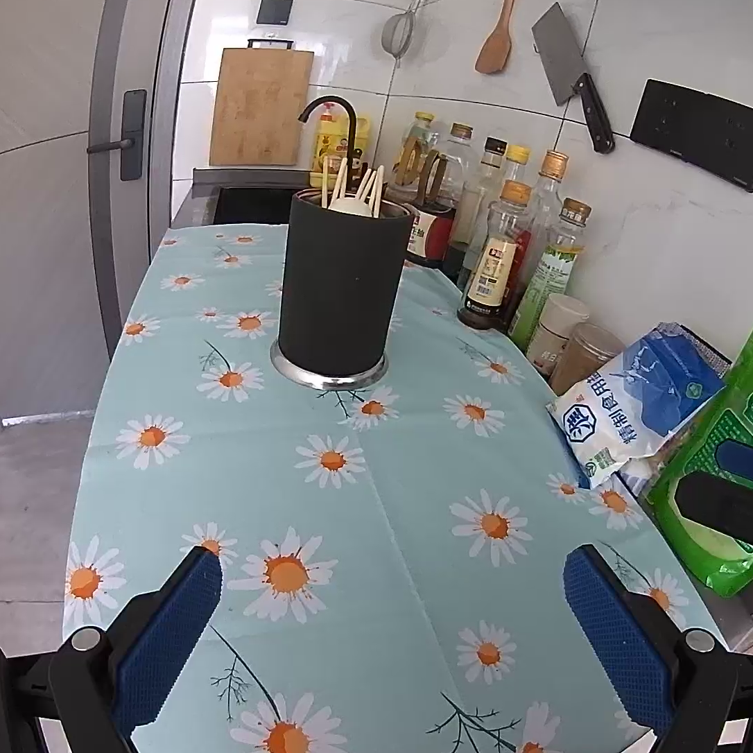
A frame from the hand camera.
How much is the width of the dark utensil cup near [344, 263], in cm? 9.9 cm
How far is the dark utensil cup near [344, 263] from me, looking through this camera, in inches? It's about 12.5 in away.
